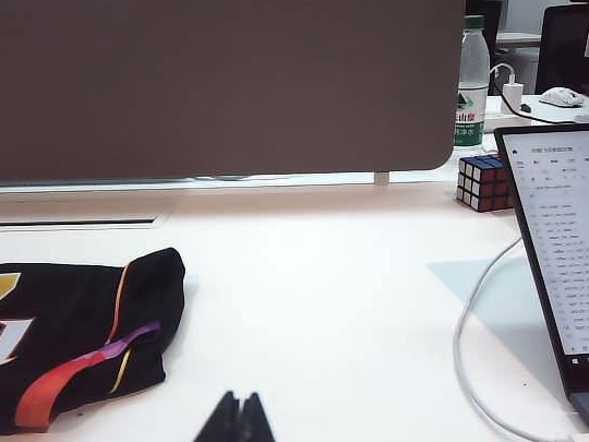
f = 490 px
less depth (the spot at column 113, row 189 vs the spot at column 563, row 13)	spot at column 113, row 189
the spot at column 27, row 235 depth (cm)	63
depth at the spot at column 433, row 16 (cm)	64
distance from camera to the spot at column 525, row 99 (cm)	136
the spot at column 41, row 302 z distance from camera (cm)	45
